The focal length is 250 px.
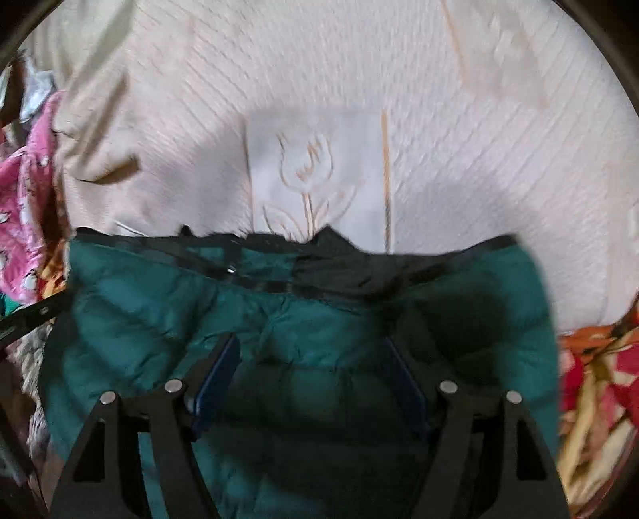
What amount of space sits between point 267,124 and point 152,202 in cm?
14.7

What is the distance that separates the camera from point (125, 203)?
9.13 inches

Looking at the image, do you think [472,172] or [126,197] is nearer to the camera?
[472,172]

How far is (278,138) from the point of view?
164 millimetres

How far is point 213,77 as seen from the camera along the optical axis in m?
0.143

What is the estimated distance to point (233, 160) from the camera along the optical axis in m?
0.171

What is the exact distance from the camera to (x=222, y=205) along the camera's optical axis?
0.621ft

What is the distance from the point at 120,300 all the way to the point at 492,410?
8.48 inches

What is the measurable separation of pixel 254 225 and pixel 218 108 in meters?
0.102

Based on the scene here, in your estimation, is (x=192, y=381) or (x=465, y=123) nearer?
(x=192, y=381)

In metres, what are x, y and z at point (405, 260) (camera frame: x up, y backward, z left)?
(0.009, -0.162, -0.068)

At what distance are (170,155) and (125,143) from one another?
0.138m

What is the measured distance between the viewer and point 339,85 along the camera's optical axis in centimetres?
14.3

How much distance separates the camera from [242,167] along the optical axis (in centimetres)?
17.6

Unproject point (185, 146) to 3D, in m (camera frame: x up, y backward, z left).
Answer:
(0.103, -0.162, 0.100)

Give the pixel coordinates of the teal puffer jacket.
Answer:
(167, 311)

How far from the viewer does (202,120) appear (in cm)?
15.3
